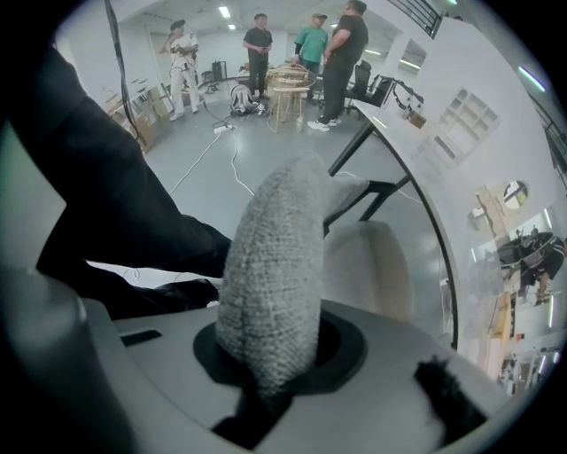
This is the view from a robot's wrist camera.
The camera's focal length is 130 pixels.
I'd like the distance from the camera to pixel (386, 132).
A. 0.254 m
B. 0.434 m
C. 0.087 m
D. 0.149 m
A
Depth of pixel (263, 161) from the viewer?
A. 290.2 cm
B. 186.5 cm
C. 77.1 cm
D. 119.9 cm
D
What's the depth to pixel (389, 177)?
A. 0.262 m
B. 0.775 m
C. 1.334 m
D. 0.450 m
C
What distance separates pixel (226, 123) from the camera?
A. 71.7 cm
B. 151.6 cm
B
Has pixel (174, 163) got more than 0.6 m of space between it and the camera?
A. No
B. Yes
B
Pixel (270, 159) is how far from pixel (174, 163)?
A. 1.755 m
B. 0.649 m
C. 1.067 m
C
